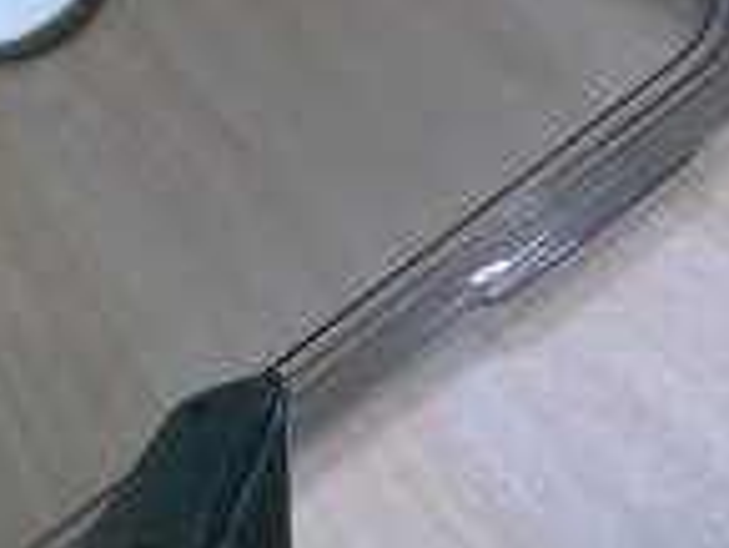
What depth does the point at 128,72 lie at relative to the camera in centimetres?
23.9

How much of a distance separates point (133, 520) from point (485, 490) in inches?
3.19

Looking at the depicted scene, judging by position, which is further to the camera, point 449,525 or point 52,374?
point 52,374

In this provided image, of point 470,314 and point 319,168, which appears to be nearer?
point 470,314

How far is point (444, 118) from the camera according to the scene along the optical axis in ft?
0.640

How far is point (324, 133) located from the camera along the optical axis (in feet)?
0.672

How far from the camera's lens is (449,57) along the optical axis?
204mm

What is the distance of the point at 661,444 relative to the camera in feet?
0.474

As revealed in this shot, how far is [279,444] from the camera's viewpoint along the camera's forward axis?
95mm

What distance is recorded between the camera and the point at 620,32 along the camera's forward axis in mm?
191

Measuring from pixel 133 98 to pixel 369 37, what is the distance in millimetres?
52

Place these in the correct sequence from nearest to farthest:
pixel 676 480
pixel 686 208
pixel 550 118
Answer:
pixel 676 480
pixel 686 208
pixel 550 118

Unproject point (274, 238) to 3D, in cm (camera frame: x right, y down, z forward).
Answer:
(-1.5, -0.6, 19.3)

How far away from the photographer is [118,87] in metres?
0.237

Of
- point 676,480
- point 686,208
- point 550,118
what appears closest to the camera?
point 676,480

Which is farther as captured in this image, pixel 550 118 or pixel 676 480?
pixel 550 118

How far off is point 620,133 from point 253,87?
7.7cm

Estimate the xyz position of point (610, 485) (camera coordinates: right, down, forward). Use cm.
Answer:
(3.3, 2.8, 14.4)

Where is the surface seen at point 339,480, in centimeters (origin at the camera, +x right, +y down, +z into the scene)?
(-0.4, 3.1, 16.0)

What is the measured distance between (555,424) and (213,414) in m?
0.071

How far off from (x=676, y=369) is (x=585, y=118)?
2.01 inches

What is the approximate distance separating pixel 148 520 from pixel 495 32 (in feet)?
0.478

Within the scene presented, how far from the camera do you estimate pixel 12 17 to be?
0.259 m
